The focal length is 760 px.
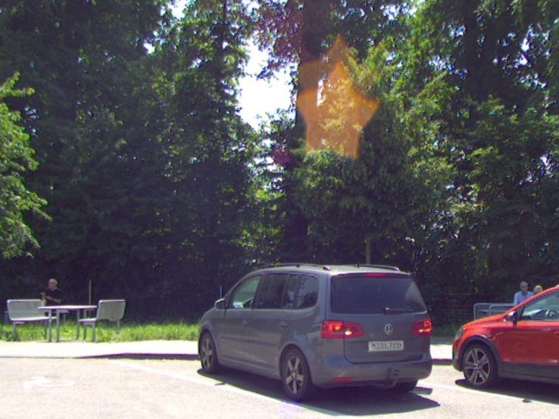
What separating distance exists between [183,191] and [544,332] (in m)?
20.1

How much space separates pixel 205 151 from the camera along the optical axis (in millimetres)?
31328

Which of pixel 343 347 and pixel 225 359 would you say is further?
pixel 225 359

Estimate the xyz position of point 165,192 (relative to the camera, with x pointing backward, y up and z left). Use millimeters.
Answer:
(-26954, 561, 4039)

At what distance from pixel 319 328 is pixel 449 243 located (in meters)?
16.7

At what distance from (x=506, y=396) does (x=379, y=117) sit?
34.3 ft

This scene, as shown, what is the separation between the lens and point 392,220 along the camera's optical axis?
18.0 meters

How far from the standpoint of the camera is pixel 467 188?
28484 millimetres

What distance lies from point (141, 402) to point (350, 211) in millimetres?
10738

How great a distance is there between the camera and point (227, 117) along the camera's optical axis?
1067 inches

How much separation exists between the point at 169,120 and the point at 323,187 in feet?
40.8

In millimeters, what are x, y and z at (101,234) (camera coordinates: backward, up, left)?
(-27296, -878, 6382)

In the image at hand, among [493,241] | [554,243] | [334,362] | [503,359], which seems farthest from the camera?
[493,241]

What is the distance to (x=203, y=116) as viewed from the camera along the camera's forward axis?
88.2ft

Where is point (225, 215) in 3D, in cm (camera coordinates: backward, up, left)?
(-2742, -22, 194)

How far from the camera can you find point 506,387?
10052 millimetres

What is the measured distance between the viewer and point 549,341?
931 cm

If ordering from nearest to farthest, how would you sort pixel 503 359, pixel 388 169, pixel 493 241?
1. pixel 503 359
2. pixel 388 169
3. pixel 493 241

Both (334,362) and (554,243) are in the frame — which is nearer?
(334,362)

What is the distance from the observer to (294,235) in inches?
1071

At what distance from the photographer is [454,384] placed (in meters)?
10.2

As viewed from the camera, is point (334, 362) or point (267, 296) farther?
point (267, 296)

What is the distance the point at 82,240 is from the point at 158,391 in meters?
17.7
